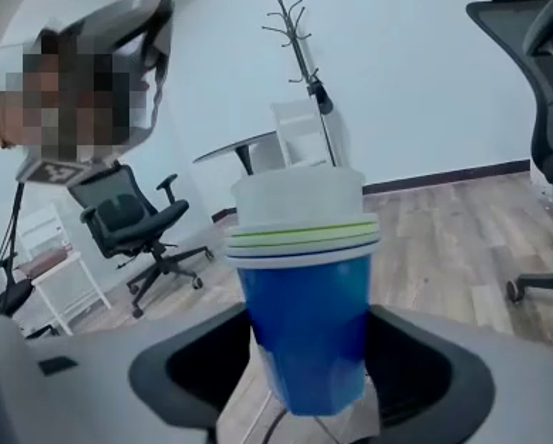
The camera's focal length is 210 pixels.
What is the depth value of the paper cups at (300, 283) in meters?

Roughly 0.070 m from the viewpoint.

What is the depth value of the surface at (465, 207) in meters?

Roughly 0.914 m from the viewpoint.

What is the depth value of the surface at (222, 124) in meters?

Roughly 2.075 m from the viewpoint.

